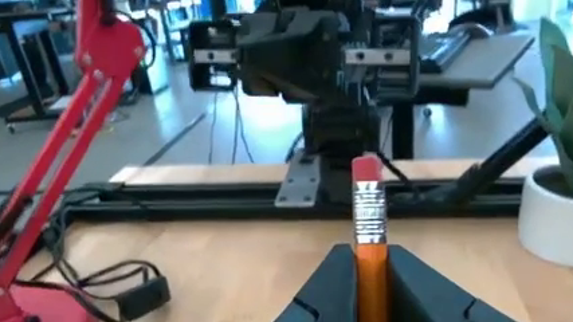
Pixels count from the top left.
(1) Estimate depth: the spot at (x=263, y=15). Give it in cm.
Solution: 32.4
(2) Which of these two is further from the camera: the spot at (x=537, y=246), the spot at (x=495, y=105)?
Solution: spot at (x=495, y=105)
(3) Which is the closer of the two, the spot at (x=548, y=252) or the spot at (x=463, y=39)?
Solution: spot at (x=548, y=252)
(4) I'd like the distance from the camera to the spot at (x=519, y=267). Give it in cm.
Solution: 40.6
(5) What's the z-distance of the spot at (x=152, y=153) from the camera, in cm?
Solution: 321.4
